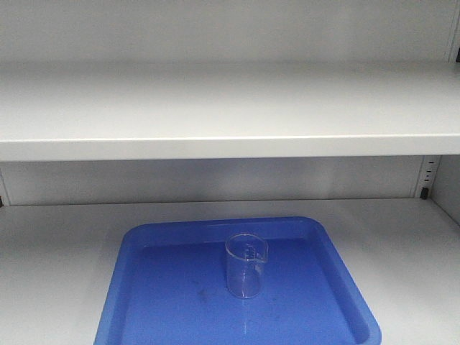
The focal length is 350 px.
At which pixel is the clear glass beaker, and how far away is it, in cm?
(244, 271), 53.1 cm
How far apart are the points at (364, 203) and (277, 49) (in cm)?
35.7
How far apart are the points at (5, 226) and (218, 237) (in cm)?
39.3
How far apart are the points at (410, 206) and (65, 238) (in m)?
0.662
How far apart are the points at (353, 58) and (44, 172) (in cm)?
62.5
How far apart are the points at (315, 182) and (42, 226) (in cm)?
53.3
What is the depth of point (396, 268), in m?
0.556
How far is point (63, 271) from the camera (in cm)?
54.6
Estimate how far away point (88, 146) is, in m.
0.290
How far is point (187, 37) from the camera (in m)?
0.604
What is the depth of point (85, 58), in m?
0.611
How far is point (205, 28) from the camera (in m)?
0.600
